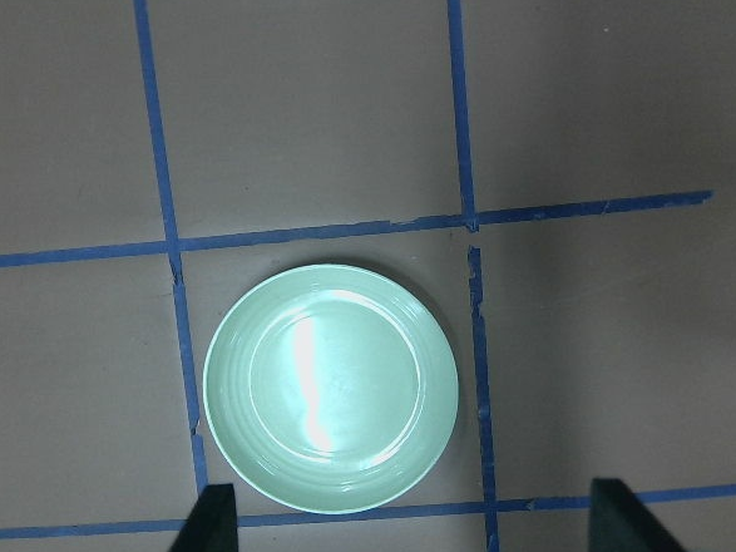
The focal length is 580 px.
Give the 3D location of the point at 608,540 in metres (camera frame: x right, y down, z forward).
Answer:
(0.057, 0.062, 0.136)

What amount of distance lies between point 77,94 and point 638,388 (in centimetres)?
51.3

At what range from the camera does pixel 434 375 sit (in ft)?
1.541

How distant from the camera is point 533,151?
45.6 cm

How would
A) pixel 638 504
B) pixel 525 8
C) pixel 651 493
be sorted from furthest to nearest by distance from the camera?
pixel 651 493, pixel 525 8, pixel 638 504

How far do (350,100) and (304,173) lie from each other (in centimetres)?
6.8

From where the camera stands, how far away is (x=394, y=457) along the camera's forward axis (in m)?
0.478

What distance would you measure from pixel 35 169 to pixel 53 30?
0.366ft

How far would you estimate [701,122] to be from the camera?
45.0 cm

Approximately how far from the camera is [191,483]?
0.499 meters

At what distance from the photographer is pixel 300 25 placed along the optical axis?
17.87 inches

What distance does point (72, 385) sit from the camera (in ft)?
1.621

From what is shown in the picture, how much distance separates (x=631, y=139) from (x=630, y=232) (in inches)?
2.83

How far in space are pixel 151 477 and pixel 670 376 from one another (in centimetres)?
44.4

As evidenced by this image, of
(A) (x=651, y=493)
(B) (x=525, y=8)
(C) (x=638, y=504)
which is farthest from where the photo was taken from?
(A) (x=651, y=493)

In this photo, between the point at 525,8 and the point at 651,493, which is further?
the point at 651,493

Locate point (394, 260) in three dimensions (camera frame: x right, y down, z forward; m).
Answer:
(0.021, -0.013, 0.470)

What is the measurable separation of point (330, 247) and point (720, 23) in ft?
1.128

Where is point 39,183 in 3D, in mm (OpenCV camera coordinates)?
(-270, -76, 476)

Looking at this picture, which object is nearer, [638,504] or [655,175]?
[638,504]

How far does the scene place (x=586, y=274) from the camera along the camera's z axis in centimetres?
46.5

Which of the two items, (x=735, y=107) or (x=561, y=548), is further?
(x=561, y=548)

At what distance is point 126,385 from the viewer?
49.2 centimetres
